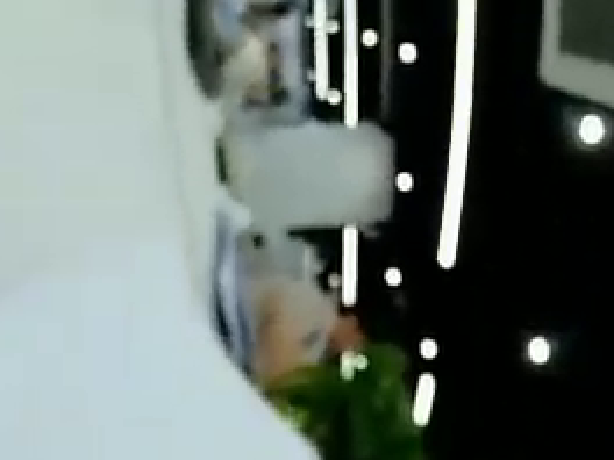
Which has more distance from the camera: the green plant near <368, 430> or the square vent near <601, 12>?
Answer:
Of the pair the square vent near <601, 12> and the green plant near <368, 430>, the one farther out is the square vent.
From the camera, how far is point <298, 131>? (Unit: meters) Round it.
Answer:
Measured from the camera, point <298, 131> is 5.63 meters away.
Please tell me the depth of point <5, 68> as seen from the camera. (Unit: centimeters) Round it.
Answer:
Looking through the camera, point <5, 68> is about 11 centimeters away.
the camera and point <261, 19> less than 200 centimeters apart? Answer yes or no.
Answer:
No.
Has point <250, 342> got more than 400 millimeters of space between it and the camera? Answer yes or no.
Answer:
Yes.
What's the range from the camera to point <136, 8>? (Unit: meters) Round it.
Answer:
Point <136, 8> appears at a camera distance of 0.28 meters.
